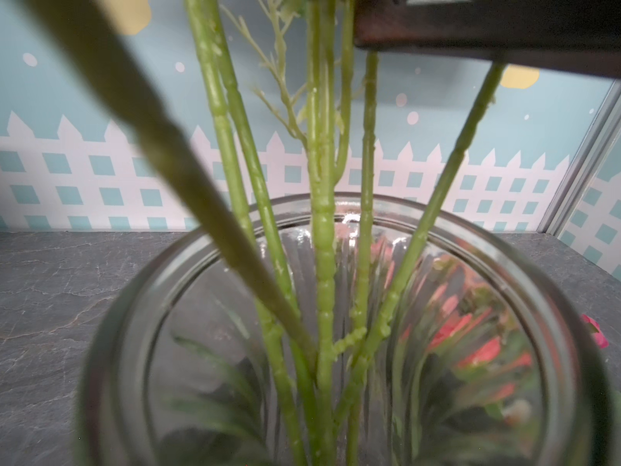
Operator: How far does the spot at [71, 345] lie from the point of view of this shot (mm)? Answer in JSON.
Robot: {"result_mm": 292}
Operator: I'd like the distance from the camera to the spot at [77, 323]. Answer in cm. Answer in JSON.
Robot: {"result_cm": 31.3}
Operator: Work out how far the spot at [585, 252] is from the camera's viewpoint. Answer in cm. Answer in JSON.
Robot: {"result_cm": 50.8}
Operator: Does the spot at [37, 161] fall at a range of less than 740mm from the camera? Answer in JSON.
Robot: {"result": true}
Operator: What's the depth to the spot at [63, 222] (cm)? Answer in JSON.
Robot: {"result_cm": 49.3}
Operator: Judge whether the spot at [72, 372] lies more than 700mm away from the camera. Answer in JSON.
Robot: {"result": false}
